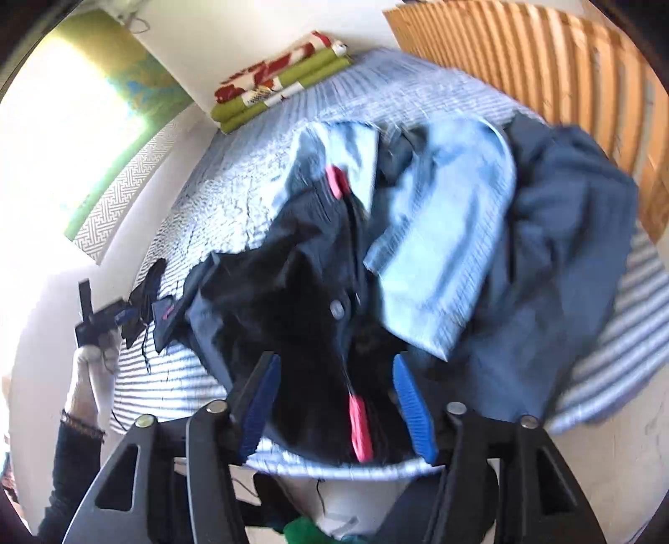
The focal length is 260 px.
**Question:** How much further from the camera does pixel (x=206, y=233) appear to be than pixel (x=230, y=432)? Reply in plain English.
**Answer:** The extra depth of pixel (x=206, y=233) over pixel (x=230, y=432) is 59.7 centimeters.

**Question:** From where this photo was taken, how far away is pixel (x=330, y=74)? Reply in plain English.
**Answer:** By my estimate, pixel (x=330, y=74) is 100.3 centimeters from the camera.

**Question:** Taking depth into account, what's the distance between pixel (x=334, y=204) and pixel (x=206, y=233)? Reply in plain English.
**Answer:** In the real scene, pixel (x=334, y=204) and pixel (x=206, y=233) are separated by 51.4 centimeters, point to point.

